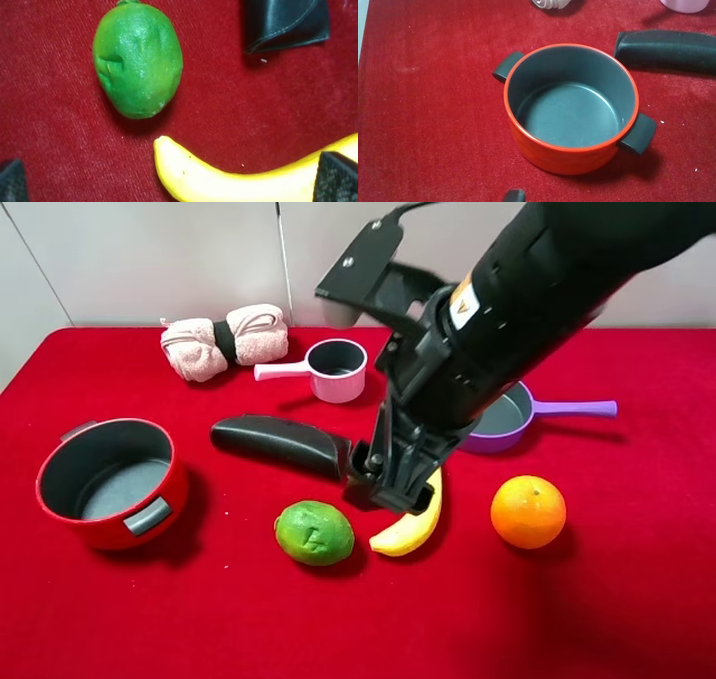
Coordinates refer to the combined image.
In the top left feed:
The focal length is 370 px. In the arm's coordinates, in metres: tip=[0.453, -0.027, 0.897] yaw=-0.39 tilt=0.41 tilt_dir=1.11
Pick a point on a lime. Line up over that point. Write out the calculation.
Lime: at (138, 59)
Going straight down, the gripper lands at: (156, 130)
Offset right in the picture ≈ -0.013 m
Offset up in the picture ≈ 0.051 m
Picture right, in the arm's axes = (cos(yaw), sin(yaw)) = (cos(-0.39), sin(-0.39)) = (0.925, -0.380)
Picture up, in the arm's axes = (-sin(yaw), cos(yaw)) = (0.380, 0.925)
Move = offset right × picture right + offset up × picture up = -0.013 × (0.925, -0.380) + 0.051 × (0.380, 0.925) = (0.007, 0.052) m
Goal = tip + move = (0.453, -0.027) + (0.007, 0.052) = (0.460, 0.025) m
Length of the move = √(0.007² + 0.052²) = 0.052 m
Lined up to begin with (within 0.02 m)? 0.052 ≥ 0.02, so no
